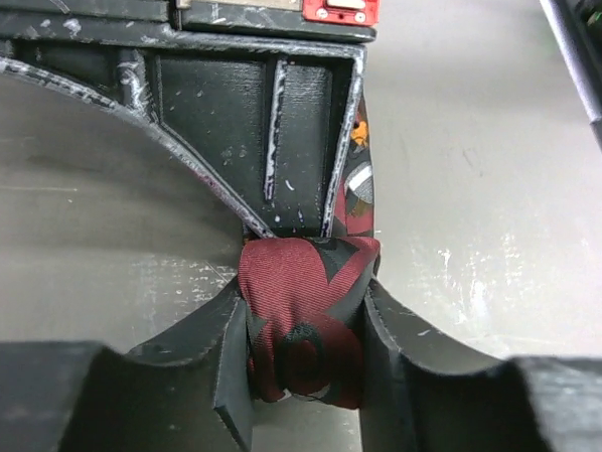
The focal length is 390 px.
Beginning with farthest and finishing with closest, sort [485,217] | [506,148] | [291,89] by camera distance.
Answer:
[506,148] → [485,217] → [291,89]

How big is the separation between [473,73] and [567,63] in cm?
9.1

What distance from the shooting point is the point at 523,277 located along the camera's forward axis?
0.19 m

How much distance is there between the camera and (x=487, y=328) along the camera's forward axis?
0.572ft

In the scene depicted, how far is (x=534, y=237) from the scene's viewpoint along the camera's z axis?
0.20m

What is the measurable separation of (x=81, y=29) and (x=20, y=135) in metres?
0.09

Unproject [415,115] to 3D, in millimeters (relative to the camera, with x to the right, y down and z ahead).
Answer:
(62, -60, 212)

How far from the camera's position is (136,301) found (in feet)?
0.46

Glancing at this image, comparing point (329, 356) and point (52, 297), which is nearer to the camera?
point (329, 356)

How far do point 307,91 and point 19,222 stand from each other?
0.11m

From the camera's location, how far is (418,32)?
9.42 inches

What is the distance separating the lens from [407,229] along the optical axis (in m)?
0.18

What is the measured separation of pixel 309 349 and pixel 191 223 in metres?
0.07

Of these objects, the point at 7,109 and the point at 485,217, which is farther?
the point at 485,217

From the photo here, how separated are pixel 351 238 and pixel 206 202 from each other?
0.07 m

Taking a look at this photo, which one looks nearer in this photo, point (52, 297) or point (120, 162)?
point (52, 297)

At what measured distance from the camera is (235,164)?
0.12 metres

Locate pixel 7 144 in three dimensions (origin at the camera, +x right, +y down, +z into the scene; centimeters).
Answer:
(-11.1, -3.1, 14.8)

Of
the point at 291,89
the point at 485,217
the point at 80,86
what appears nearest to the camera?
the point at 80,86

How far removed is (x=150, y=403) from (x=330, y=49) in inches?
3.64

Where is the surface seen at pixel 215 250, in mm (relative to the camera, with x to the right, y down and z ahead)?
(-33, 9, 154)

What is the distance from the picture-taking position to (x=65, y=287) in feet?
0.44

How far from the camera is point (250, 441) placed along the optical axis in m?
0.11
